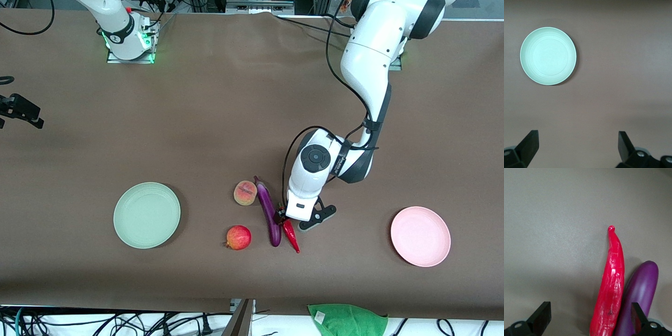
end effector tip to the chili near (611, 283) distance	1.4 inches
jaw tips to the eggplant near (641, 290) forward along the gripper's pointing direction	0.5 inches
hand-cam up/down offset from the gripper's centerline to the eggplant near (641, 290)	0.5 inches up
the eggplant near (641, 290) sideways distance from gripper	2.5 inches right
